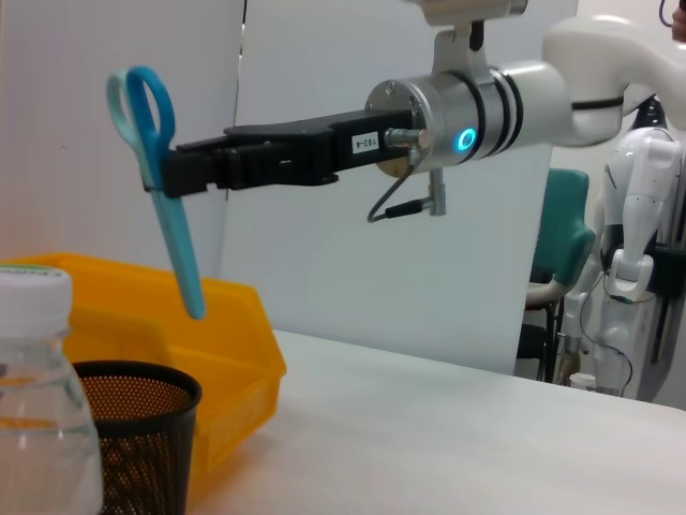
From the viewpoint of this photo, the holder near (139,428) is 28.9 cm away.
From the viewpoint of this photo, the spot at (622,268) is 173.7 cm away.
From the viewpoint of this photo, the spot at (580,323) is 218.1 cm away.
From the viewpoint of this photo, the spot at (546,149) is 77.1 cm away.
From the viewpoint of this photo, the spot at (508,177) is 78.5 cm away.
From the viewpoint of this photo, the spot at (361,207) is 83.1 cm away.
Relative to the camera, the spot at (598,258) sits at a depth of 202.4 cm.
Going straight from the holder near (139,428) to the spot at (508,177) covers 60.2 cm.
